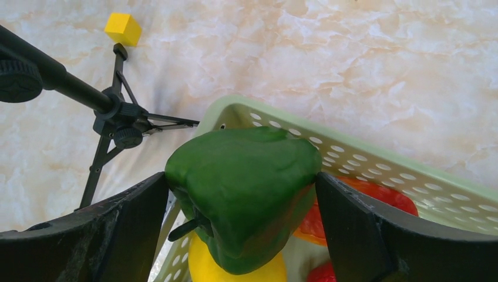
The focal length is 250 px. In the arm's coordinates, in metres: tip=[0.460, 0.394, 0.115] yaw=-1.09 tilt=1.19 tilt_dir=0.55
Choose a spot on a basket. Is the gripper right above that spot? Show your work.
Basket: pixel (455, 202)
Going straight down, the gripper lands at: (242, 177)
Offset right in the image: about 0.130 m
Offset up in the image: about -0.014 m
Image right, in the arm's axes = (cos(yaw), sin(yaw)) = (cos(-1.09), sin(-1.09)) = (0.462, -0.887)
Image up, in the arm's axes = (-sin(yaw), cos(yaw)) = (0.887, 0.462)
Move = offset right * image right + offset up * image up = 0.130 * (0.462, -0.887) + (-0.014) * (0.887, 0.462) = (0.048, -0.122) m
Goal = tip + move = (0.460, 0.394) + (0.048, -0.122) = (0.508, 0.272) m
Distance to move = sqrt(0.048^2 + (-0.122)^2) = 0.131 m
Lined up (within 0.02 m)? 0.131 >= 0.02, so no
